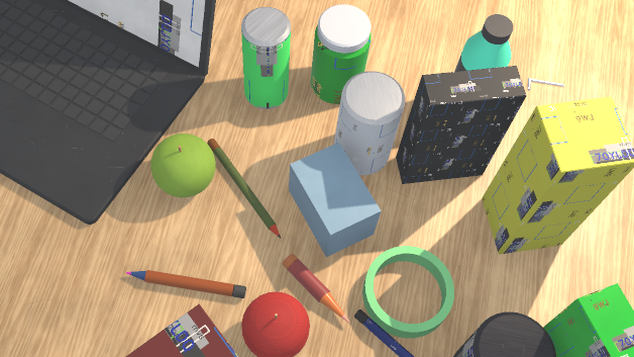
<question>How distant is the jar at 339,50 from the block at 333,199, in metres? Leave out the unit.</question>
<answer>0.163</answer>
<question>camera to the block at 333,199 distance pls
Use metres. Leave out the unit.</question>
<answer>0.792</answer>
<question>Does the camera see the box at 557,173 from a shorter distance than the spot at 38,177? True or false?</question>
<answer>true</answer>
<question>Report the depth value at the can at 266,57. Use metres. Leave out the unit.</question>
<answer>0.810</answer>
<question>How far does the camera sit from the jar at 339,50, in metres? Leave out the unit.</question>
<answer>0.820</answer>
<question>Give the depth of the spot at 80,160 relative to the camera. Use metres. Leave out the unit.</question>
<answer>0.853</answer>
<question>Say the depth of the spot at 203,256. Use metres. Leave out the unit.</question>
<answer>0.824</answer>
